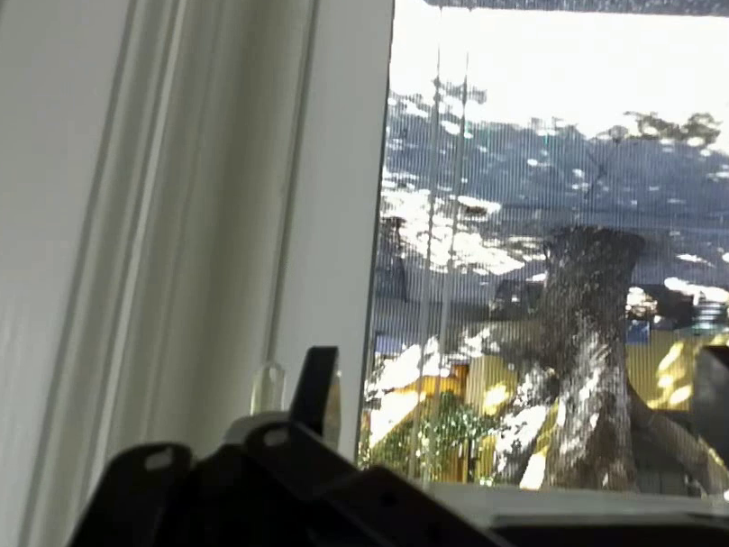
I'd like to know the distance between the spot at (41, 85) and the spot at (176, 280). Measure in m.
about 0.08 meters
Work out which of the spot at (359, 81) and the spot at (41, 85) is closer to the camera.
the spot at (41, 85)
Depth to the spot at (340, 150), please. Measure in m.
about 0.27 meters
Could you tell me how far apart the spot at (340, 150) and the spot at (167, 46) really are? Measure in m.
about 0.08 meters
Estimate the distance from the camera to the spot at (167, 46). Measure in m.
about 0.25 meters
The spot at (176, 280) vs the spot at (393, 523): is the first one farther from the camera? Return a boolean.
true
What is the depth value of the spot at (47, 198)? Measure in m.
about 0.22 meters
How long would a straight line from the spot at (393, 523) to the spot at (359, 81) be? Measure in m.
about 0.23 meters
